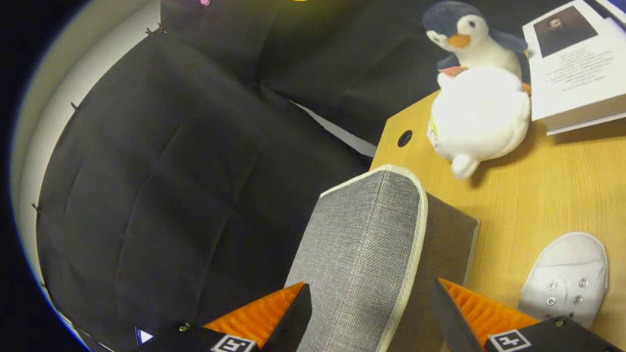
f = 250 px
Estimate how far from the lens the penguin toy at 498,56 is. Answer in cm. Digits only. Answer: 25.1
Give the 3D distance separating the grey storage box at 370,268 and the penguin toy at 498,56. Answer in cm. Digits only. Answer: 38.0
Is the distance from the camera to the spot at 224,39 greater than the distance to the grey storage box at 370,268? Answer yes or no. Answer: yes
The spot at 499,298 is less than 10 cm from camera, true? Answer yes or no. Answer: no
